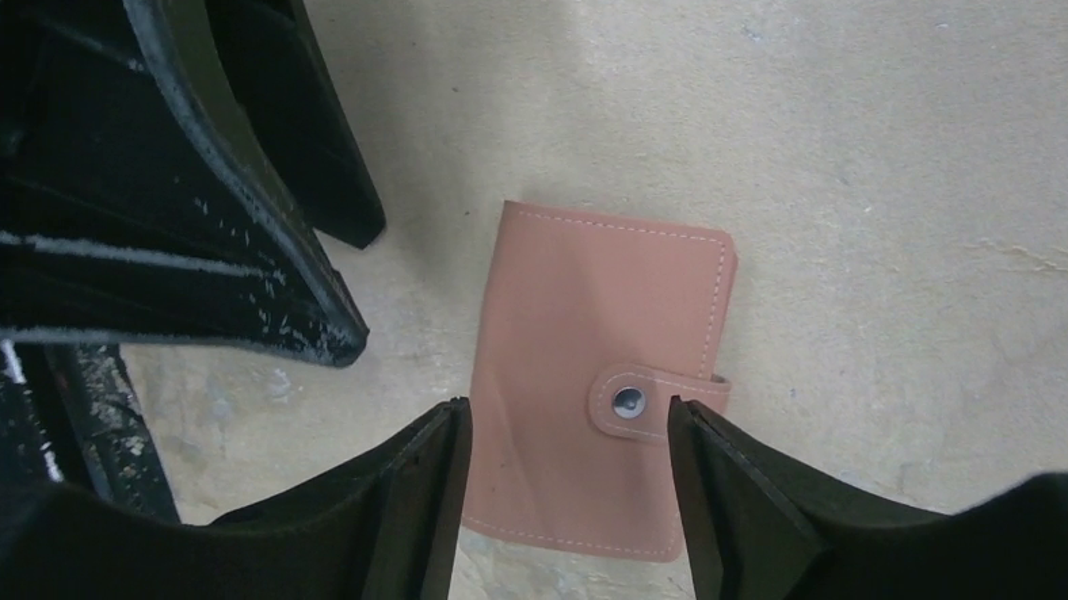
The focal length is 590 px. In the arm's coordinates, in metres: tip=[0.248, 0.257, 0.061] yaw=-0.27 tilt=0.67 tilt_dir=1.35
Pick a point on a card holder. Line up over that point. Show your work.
Card holder: at (609, 285)
Spot straight below the gripper: (572, 396)
Offset right in the picture ≈ 0.011 m
Offset up in the picture ≈ 0.033 m
Picture right, in the arm's axes = (cos(yaw), sin(yaw)) = (cos(-0.27), sin(-0.27)) = (0.964, -0.267)
Picture up, in the arm's axes = (-sin(yaw), cos(yaw)) = (0.267, 0.964)
Move = offset right · picture right + offset up · picture up = 0.011 · (0.964, -0.267) + 0.033 · (0.267, 0.964) = (0.019, 0.029) m
Goal = tip + move = (0.248, 0.257) + (0.019, 0.029) = (0.267, 0.286) m
Length of the move = √(0.019² + 0.029²) = 0.035 m
Lined up before moving (within 0.02 m)? 0.035 ≥ 0.02, so no
